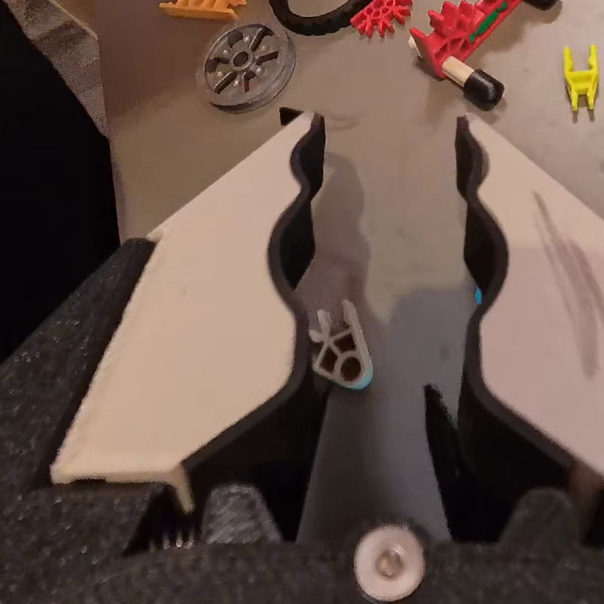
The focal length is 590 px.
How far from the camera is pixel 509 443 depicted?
0.07 m

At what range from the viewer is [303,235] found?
0.11 meters

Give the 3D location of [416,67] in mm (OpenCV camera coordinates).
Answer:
(39, -79, 182)

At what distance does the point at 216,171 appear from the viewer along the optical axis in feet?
0.69

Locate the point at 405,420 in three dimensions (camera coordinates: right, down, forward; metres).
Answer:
(0.029, 0.029, 0.163)

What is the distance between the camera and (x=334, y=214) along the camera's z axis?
0.18 m

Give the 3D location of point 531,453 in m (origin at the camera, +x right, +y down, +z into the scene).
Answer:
(0.027, 0.017, 0.069)

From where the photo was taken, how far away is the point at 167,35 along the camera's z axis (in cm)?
23.8

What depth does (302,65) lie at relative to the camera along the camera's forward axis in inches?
8.03

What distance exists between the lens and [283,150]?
4.56 inches

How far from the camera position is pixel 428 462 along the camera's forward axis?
158 millimetres

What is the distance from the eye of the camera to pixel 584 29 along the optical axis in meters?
0.16
